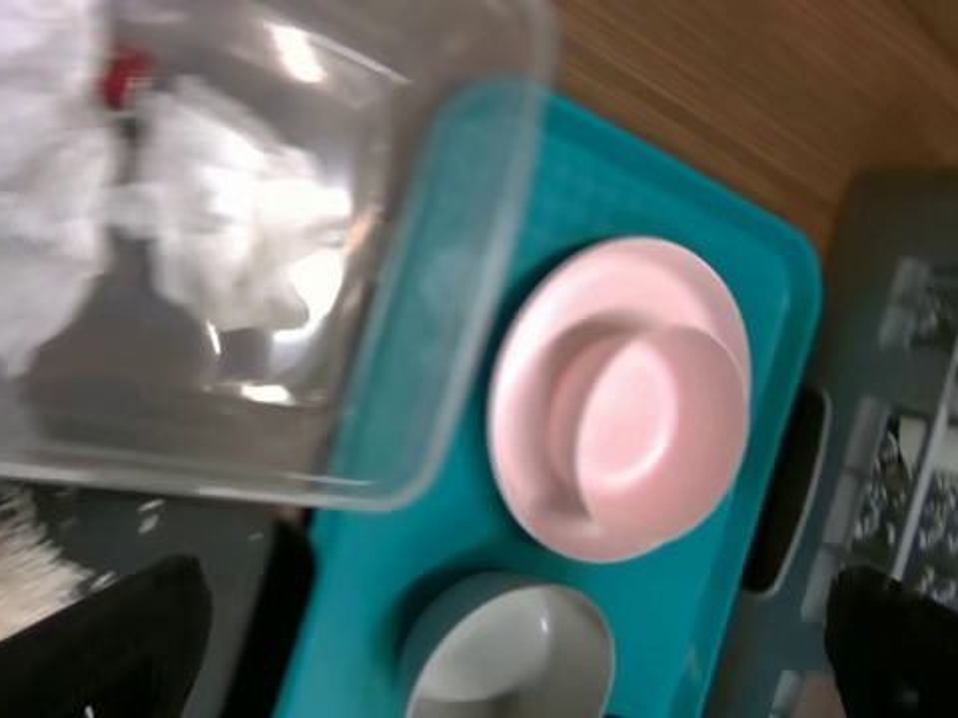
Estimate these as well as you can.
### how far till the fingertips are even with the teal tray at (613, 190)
About 30.2 centimetres, forward only.

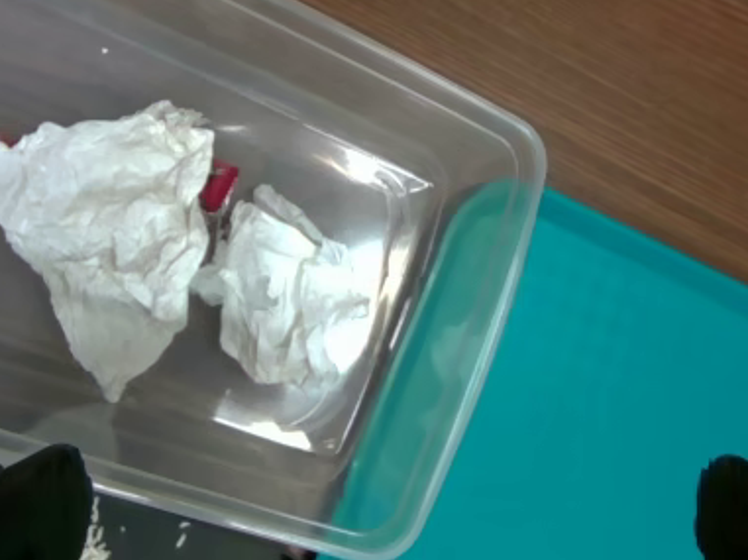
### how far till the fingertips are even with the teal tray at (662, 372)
About 25.6 centimetres, forward only.

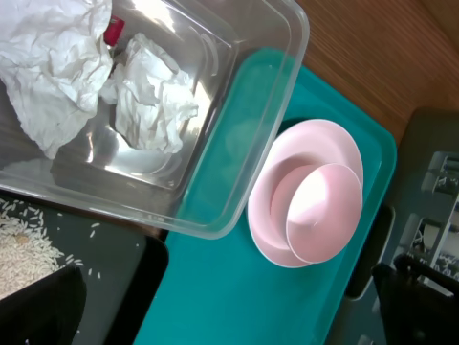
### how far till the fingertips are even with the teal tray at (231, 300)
About 20.1 centimetres, forward only.

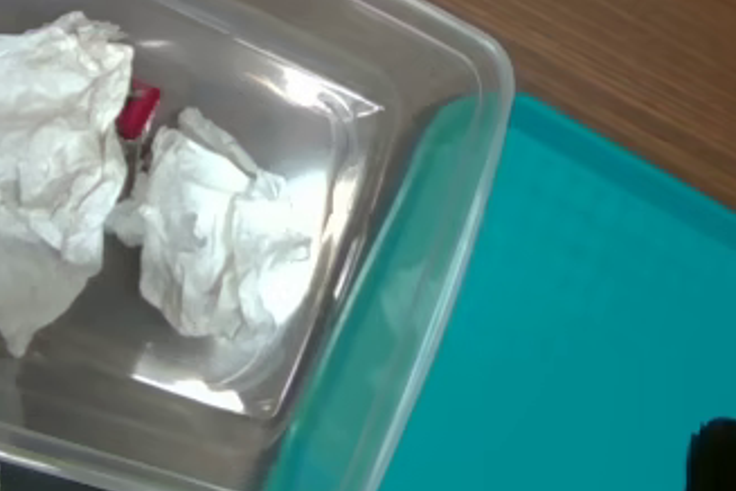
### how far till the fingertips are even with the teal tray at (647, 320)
About 25.7 centimetres, forward only.

